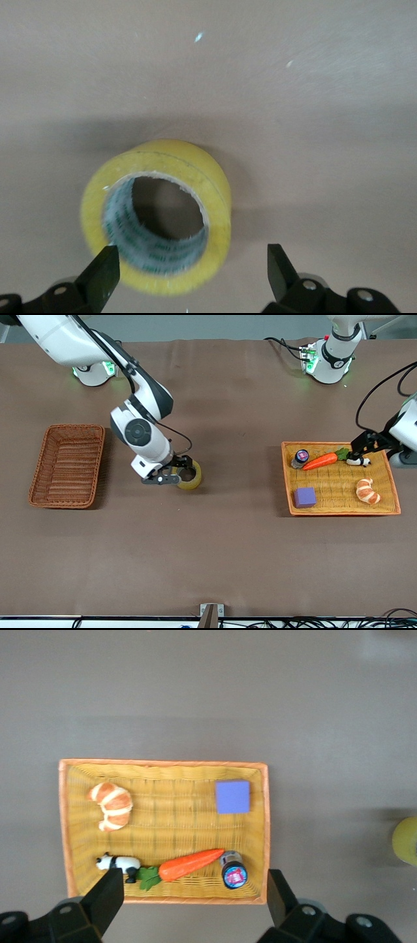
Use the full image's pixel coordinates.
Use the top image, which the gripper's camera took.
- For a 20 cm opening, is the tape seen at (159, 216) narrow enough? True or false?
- true
